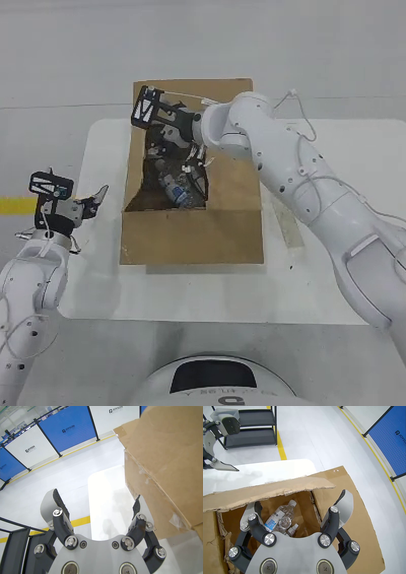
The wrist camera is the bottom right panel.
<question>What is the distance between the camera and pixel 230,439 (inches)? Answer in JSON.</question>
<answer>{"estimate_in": 42.1}</answer>
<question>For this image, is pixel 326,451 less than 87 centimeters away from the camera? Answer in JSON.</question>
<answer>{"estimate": false}</answer>
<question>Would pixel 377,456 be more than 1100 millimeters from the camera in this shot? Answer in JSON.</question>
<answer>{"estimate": true}</answer>
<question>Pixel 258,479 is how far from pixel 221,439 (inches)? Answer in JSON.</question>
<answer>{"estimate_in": 53.8}</answer>
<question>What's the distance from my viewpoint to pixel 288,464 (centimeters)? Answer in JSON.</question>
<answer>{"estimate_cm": 40.7}</answer>
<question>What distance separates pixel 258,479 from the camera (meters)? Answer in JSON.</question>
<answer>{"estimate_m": 0.349}</answer>
